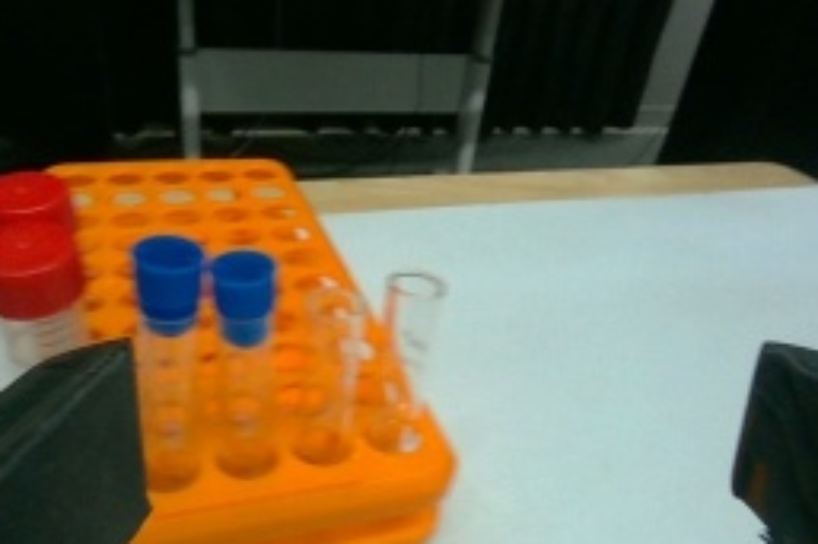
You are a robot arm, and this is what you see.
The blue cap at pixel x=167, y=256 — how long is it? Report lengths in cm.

2.2 centimetres.

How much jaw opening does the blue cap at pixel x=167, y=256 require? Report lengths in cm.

1.3 centimetres.

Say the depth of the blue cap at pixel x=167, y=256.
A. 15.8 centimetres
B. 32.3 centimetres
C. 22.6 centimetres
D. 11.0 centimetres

A.

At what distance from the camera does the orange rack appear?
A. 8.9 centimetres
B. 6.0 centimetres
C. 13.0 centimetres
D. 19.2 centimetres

D.

